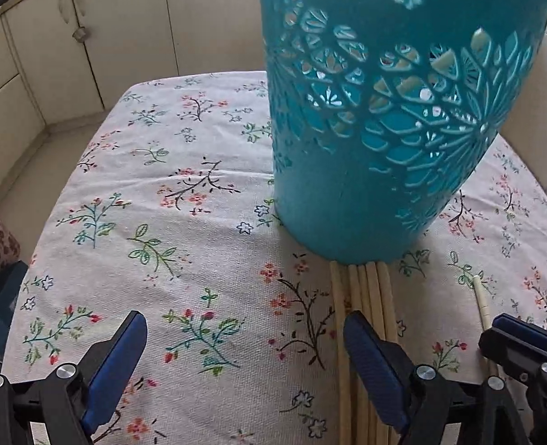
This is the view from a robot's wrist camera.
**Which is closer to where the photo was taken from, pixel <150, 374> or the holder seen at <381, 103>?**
The holder seen at <381, 103>, I think.

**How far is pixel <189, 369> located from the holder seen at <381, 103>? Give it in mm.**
I'd say 127 millimeters.

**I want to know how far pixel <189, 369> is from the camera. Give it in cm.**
11 centimeters or so.

